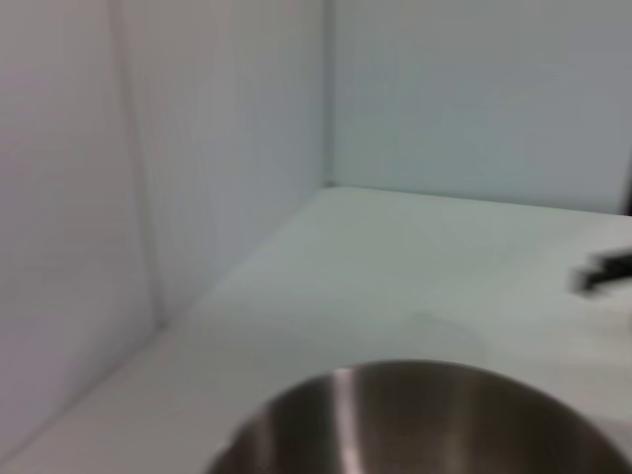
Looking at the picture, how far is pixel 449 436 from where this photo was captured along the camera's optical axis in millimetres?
373

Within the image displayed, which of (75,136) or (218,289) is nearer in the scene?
(75,136)

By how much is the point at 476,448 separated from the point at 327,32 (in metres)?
0.571

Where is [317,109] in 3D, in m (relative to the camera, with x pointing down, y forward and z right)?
(-0.170, 0.783, 0.010)

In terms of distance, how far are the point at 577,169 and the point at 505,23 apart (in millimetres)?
201

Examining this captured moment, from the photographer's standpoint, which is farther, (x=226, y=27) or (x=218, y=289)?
(x=218, y=289)

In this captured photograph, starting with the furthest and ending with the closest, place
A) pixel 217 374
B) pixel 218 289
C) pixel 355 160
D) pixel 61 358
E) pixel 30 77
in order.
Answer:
pixel 355 160
pixel 218 289
pixel 217 374
pixel 61 358
pixel 30 77

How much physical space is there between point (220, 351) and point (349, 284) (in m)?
0.164

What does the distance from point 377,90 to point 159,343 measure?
462 mm

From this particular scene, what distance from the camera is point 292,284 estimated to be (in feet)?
2.141

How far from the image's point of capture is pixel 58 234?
0.432 meters

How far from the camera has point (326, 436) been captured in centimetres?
35.9

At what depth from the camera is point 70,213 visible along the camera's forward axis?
43.8 centimetres

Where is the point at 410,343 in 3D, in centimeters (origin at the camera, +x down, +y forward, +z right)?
(9.4, 54.6, 9.1)

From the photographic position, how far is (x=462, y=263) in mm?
674

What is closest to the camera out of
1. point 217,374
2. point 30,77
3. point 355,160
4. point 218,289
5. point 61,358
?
point 30,77

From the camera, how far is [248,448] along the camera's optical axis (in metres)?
0.328

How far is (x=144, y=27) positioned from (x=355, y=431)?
0.336 m

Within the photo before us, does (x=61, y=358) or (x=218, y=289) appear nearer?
(x=61, y=358)

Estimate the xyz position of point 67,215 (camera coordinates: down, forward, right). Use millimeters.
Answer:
(-17, 436, -174)

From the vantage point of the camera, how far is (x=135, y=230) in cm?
50.0

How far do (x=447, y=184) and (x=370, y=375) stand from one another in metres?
0.521

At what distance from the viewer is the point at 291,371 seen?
0.520 meters
